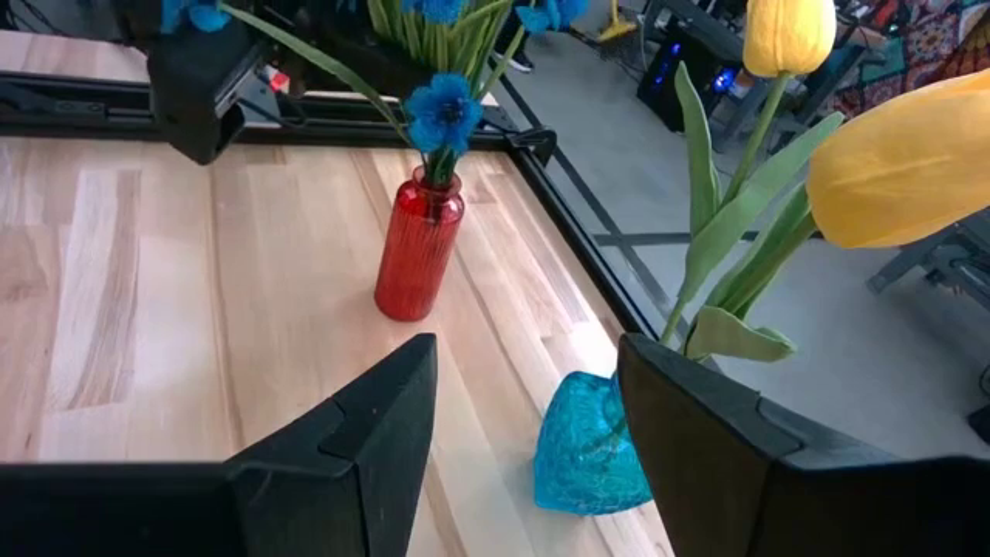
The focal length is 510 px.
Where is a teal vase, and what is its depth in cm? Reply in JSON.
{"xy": [588, 451], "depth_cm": 29.3}
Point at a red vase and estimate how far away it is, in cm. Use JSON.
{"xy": [419, 249], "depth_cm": 37.3}
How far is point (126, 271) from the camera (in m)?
0.375
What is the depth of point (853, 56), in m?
2.900
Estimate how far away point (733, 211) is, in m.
0.231
